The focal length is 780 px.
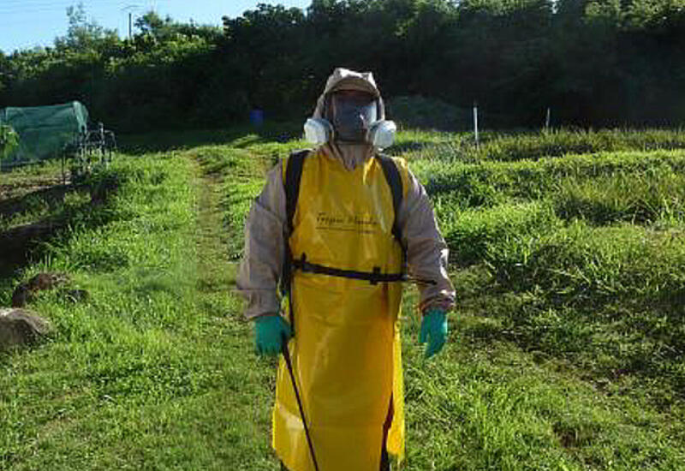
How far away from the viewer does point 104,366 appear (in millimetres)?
5371

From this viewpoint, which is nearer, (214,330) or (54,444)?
(54,444)

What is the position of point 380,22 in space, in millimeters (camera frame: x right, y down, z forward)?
(1488, -8310, 30438)

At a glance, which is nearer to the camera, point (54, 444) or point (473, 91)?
point (54, 444)

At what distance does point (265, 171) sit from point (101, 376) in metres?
11.3

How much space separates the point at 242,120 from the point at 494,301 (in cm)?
2534

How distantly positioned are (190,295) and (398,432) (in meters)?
4.56

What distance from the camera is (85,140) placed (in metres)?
19.0

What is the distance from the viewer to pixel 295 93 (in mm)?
30828

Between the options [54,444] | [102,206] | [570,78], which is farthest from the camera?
[570,78]

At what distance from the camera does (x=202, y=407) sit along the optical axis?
4727 mm

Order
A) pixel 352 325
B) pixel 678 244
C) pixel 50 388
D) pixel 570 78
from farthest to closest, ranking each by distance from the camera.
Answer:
pixel 570 78, pixel 678 244, pixel 50 388, pixel 352 325

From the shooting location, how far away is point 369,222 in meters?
2.76

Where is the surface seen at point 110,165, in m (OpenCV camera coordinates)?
(-5.15, -1.55, 17.34)

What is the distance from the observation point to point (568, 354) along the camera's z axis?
5.16 m

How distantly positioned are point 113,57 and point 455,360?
3438 centimetres

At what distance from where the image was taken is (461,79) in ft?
94.4

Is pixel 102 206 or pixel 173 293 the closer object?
pixel 173 293

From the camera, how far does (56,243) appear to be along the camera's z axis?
35.8ft

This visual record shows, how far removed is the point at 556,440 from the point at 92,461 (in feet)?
7.96

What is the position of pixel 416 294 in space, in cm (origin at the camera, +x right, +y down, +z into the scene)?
(65, 51, 679)

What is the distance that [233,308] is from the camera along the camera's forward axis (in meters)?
6.74

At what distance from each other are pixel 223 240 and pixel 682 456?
6.71 m
